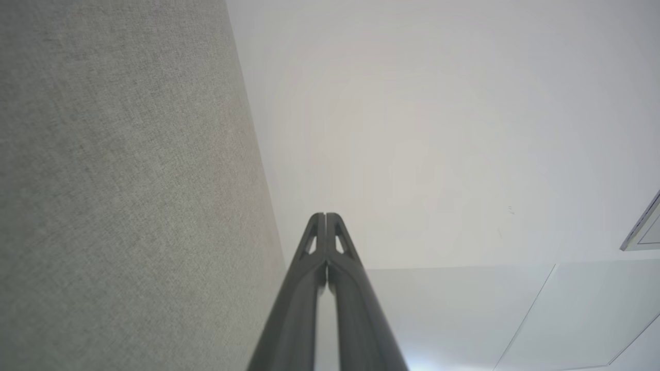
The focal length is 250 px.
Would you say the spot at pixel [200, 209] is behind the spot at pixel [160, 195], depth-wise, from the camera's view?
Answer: yes
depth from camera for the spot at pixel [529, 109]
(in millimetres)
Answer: approximately 479 mm
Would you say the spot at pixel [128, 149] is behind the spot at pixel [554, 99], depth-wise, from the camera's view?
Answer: no
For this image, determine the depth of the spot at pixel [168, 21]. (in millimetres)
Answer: approximately 203 mm
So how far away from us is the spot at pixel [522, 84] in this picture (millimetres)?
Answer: approximately 456 mm
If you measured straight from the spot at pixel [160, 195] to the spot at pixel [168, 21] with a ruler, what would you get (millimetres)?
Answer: approximately 142 mm
